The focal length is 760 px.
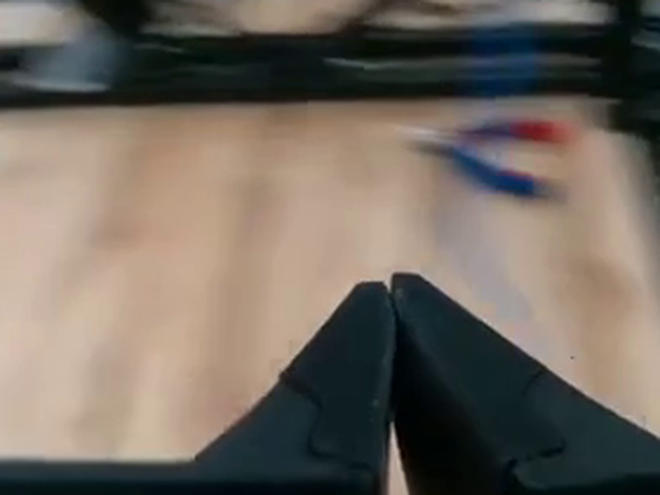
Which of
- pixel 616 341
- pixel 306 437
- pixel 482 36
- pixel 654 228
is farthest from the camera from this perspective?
pixel 482 36

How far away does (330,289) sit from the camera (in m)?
0.443

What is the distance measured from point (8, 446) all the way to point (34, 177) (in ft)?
0.714

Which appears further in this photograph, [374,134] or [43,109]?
[43,109]

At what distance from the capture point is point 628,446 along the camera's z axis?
6.3cm

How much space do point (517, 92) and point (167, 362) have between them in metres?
0.311

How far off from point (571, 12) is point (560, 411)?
608mm

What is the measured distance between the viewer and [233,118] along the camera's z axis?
566mm

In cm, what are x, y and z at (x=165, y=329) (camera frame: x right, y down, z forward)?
(-9.3, 4.6, 43.3)

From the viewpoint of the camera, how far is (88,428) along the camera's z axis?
39.4cm

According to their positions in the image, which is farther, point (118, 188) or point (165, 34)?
point (165, 34)

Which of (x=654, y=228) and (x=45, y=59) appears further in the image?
(x=45, y=59)

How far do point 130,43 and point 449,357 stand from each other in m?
0.555

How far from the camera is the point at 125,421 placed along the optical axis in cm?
39.5

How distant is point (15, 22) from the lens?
2.269 ft

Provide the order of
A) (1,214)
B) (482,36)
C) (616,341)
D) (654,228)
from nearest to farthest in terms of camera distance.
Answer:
(616,341) < (654,228) < (1,214) < (482,36)

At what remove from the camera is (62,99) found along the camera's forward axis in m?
0.589

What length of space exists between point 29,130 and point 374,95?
0.269m

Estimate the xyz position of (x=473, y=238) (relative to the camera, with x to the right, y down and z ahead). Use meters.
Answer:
(0.086, -0.006, 0.461)

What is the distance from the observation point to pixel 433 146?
0.520 metres

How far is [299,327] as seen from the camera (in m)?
0.426

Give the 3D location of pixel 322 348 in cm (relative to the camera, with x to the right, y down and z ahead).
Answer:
(-0.1, 1.1, 8.2)

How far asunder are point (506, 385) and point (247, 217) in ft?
1.396
